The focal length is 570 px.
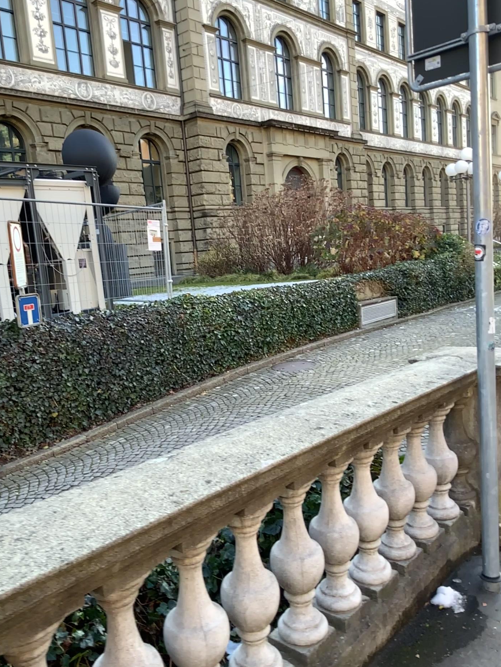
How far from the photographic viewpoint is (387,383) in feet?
8.16

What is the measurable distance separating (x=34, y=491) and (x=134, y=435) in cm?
49

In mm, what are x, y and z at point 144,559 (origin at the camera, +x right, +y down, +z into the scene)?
(-272, 581, 1470)

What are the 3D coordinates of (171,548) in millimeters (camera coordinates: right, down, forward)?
(-220, 602, 1598)

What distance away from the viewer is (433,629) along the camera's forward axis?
2.49 meters

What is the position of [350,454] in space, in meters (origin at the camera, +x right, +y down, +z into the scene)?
(0.39, 0.47, 2.24)

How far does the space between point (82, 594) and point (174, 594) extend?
794mm

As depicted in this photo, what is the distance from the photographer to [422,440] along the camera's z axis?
2.87 meters

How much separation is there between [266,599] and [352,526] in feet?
1.88

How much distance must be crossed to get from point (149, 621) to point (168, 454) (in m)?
0.57

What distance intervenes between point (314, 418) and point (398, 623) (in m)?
1.18

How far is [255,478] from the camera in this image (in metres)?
1.65

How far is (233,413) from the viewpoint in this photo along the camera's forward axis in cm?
208

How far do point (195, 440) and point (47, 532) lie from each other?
0.63 m

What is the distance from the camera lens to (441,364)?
2.86 meters

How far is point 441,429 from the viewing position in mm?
3108

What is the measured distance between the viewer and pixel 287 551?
203 cm

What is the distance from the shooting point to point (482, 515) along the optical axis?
9.11ft
